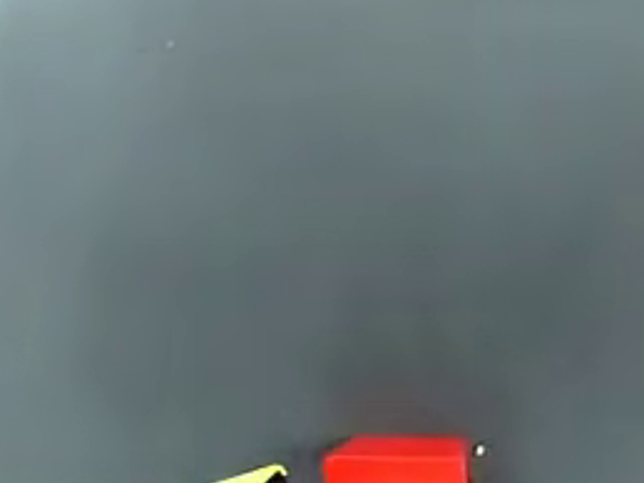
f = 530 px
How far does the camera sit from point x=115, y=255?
Point x=115, y=255 is at a depth of 16.5 centimetres.
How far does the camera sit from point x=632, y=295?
Point x=632, y=295 is at a depth of 12.1 centimetres.
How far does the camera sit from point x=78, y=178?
Point x=78, y=178 is at a depth of 17.8 centimetres.
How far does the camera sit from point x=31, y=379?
Point x=31, y=379 is at a depth of 16.5 centimetres.
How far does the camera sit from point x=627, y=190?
Point x=627, y=190 is at a depth of 12.7 centimetres.
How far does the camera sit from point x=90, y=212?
Point x=90, y=212 is at a depth of 17.2 centimetres.
